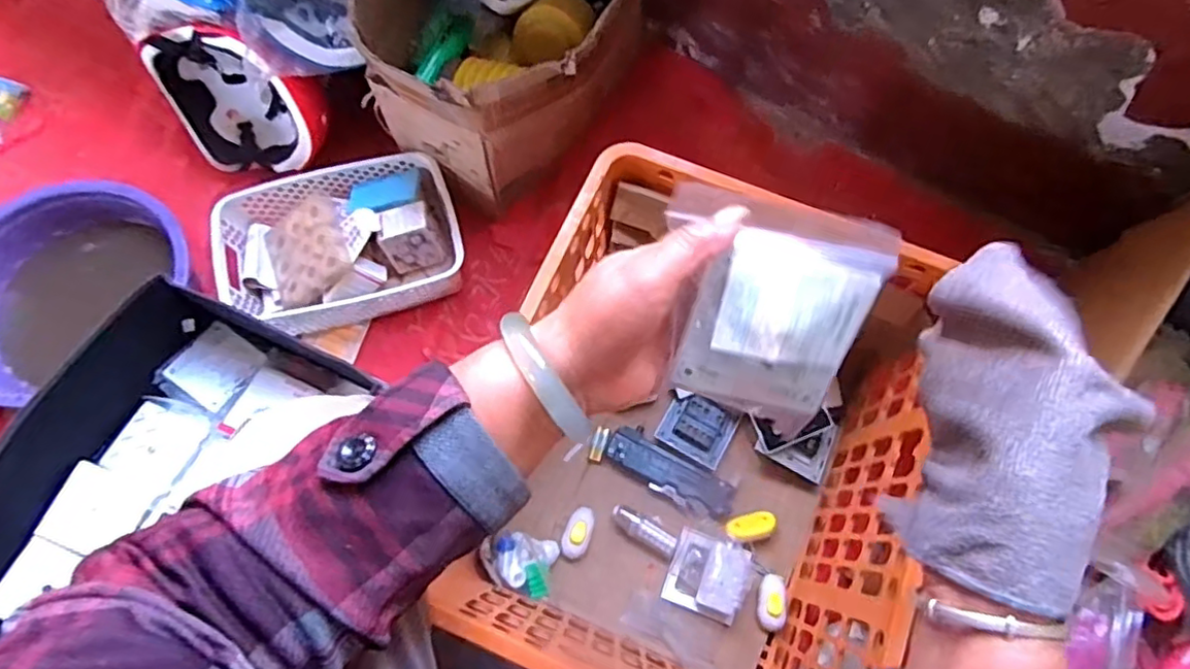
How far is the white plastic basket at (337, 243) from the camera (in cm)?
84.1
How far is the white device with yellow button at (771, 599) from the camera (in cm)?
74.2
